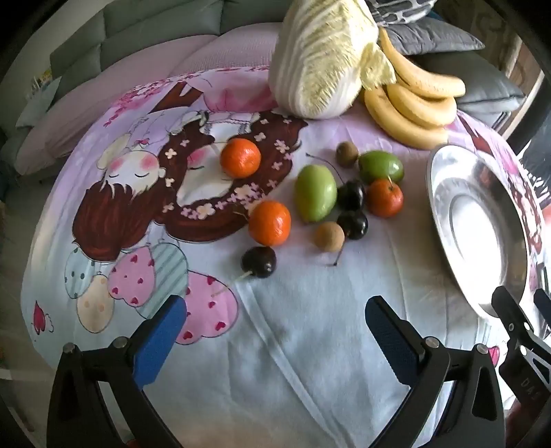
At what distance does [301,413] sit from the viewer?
4.95 inches

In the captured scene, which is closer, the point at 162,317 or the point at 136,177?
the point at 162,317

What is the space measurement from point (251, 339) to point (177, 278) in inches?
3.30

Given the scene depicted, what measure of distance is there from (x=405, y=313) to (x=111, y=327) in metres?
0.281

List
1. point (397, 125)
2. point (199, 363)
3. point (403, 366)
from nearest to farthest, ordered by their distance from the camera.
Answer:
1. point (403, 366)
2. point (199, 363)
3. point (397, 125)

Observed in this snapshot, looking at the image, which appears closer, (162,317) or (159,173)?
(162,317)

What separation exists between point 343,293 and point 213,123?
246mm

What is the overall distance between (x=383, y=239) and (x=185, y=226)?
18.9 centimetres

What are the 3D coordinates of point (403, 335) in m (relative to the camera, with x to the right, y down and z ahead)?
(0.052, 0.040, 0.067)

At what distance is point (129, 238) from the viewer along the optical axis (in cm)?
18.7

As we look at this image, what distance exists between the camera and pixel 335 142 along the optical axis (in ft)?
0.734

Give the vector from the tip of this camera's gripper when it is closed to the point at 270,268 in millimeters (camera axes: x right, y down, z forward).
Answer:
(-3, -10, 32)

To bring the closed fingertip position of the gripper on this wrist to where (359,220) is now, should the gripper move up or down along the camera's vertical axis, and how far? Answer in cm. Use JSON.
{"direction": "up", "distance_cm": 4.9}

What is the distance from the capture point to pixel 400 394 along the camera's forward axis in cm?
12.3

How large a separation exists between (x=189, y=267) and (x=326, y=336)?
0.130 m

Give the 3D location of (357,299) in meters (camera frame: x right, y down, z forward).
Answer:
(0.069, 0.052, 0.160)

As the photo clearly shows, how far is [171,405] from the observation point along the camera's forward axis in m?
0.125

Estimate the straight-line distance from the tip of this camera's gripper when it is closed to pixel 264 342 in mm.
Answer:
53

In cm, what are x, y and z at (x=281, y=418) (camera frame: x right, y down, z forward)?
(0.5, 14.7, 12.4)

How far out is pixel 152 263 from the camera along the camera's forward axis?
17.8 cm

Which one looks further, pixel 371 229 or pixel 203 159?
pixel 203 159

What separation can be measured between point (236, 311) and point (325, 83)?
238mm

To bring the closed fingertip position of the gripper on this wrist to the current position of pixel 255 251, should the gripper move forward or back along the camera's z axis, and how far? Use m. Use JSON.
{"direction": "forward", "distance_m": 0.036}

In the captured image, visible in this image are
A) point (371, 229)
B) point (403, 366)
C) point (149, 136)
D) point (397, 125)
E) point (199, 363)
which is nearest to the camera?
point (403, 366)

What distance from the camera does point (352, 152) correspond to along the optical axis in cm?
19.8

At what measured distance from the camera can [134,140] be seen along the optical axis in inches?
9.03

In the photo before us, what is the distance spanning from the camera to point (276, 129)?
0.775 feet
